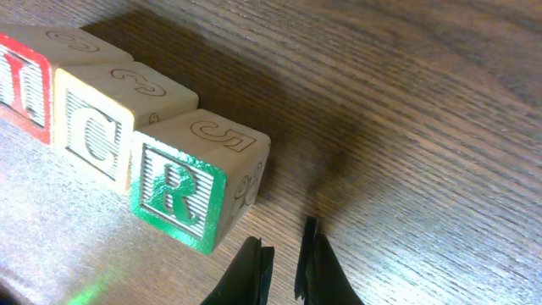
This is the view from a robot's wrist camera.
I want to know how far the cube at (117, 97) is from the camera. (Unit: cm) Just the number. 7.4
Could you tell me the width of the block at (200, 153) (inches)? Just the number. 1.7
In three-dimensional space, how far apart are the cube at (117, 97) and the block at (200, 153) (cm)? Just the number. 2.8
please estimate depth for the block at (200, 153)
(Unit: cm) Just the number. 7.2
